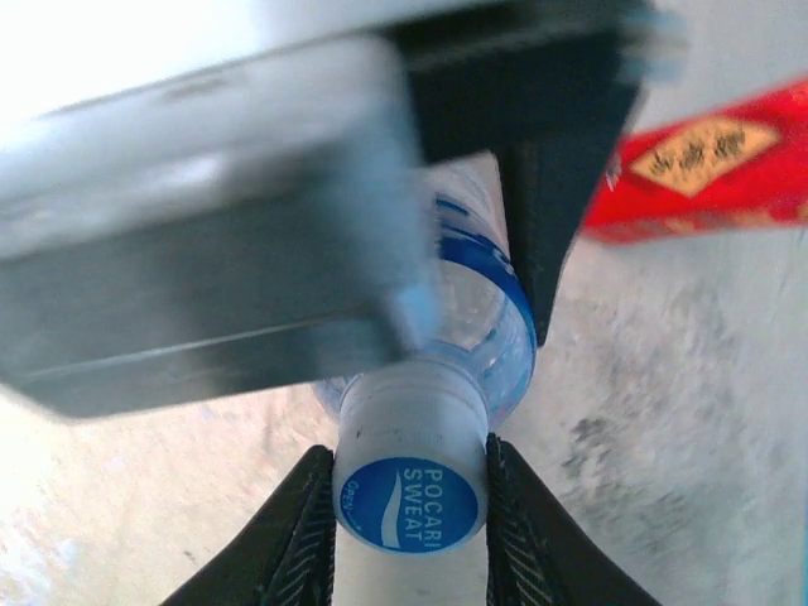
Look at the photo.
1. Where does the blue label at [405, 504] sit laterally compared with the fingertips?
left 0.1 centimeters
